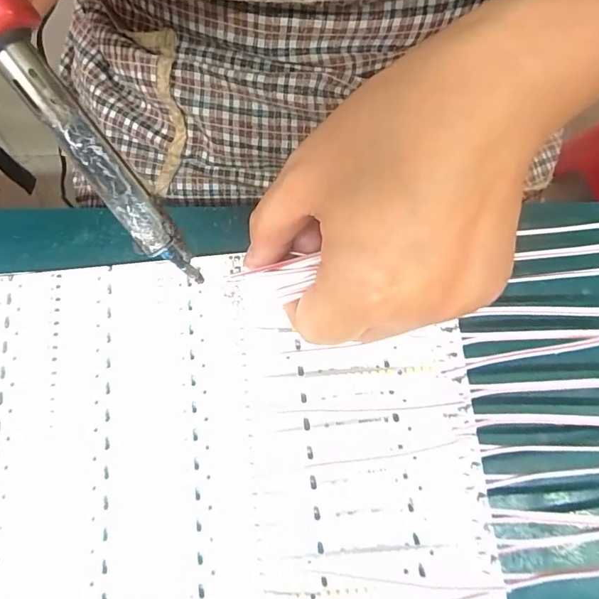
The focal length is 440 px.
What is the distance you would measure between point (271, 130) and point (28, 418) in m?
0.19

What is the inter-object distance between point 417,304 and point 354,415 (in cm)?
8.0

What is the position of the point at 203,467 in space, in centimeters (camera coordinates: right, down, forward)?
(-4.2, 6.7, 20.1)

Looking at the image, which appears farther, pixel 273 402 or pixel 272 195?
pixel 273 402

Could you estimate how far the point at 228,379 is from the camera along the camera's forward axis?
0.673 feet

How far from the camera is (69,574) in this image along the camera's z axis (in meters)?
0.19

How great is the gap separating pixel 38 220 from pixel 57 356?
7.3cm

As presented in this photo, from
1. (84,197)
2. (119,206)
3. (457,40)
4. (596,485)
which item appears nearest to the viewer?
(457,40)

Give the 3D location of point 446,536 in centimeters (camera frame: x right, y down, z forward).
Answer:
(5.6, 8.9, 20.2)

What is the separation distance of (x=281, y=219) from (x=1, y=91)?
1157mm

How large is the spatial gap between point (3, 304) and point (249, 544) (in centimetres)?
15.0

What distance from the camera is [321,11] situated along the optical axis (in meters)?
0.20

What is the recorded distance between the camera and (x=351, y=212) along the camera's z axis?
0.14m

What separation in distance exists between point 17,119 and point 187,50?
100.5 cm

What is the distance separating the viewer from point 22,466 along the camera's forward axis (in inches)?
7.75

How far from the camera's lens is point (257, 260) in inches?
7.47

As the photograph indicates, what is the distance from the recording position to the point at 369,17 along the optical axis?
209 mm

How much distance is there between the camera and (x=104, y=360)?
0.20 metres

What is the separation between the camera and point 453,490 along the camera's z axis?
8.07 inches

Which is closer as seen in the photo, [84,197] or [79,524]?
[79,524]

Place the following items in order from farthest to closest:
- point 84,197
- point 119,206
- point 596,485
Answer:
point 84,197, point 596,485, point 119,206

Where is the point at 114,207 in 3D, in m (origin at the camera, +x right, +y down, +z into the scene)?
(-0.067, -0.034, 0.151)

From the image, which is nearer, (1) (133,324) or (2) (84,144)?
(2) (84,144)
